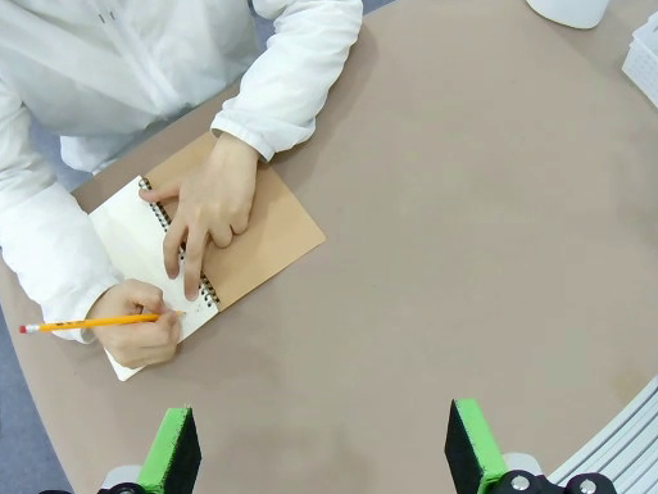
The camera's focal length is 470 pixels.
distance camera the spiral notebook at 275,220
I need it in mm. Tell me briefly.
Seen from the camera, the spiral notebook at 275,220 lies at a depth of 513 mm.
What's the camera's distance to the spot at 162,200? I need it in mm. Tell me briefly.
Seen from the camera, the spot at 162,200 lies at a depth of 528 mm.
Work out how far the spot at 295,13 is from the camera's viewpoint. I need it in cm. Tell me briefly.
The depth of the spot at 295,13 is 52.1 cm.
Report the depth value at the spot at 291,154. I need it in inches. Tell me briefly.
The spot at 291,154 has a depth from the camera of 21.2 in.
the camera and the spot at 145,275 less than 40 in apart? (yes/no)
yes
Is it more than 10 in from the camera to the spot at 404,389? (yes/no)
yes
